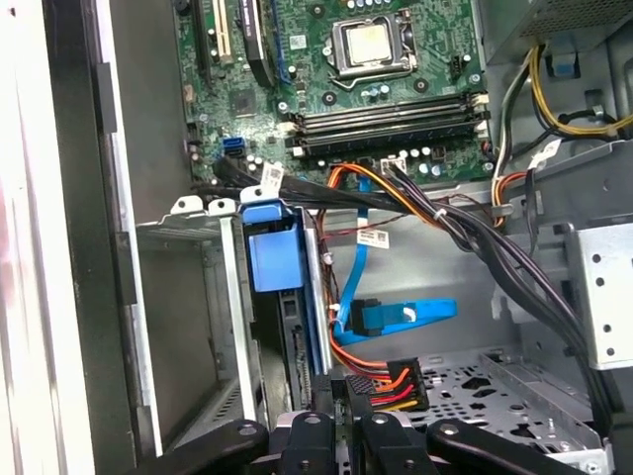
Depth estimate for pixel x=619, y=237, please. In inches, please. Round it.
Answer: 7 in
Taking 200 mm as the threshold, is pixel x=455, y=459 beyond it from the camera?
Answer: no
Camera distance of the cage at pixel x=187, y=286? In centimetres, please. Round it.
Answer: 29 cm
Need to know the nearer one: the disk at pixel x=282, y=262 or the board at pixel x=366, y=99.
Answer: the disk
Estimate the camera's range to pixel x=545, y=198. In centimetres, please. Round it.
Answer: 25 cm
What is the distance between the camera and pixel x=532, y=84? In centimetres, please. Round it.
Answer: 29 cm
